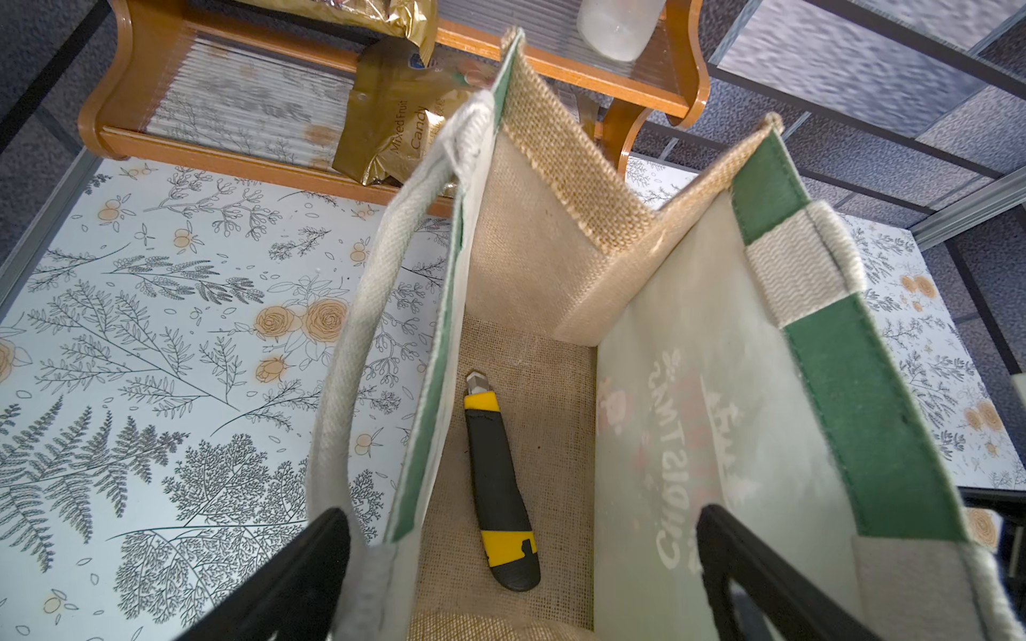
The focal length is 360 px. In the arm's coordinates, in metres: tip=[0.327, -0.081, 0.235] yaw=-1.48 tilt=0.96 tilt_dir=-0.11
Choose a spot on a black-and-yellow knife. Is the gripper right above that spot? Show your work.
Black-and-yellow knife: pixel (507, 535)
Going straight down, the gripper lands at: (442, 512)
Error right in the picture ≈ 0.049 m
Error up in the picture ≈ -0.014 m
Picture right, in the arm's axes = (cos(yaw), sin(yaw)) = (cos(-1.48), sin(-1.48)) = (0.091, -0.996)
Picture up, in the arm's axes = (-sin(yaw), cos(yaw)) = (0.996, 0.091)
Move = error right × picture right + error up × picture up = 0.049 × (0.091, -0.996) + (-0.014) × (0.996, 0.091) = (-0.009, -0.050) m
New position = tip + move = (0.327, -0.081) + (-0.009, -0.050) = (0.318, -0.131) m
Length of the move = √((-0.009)² + (-0.050)²) = 0.051 m
Lined up (within 0.02 m)? 0.051 ≥ 0.02, so no
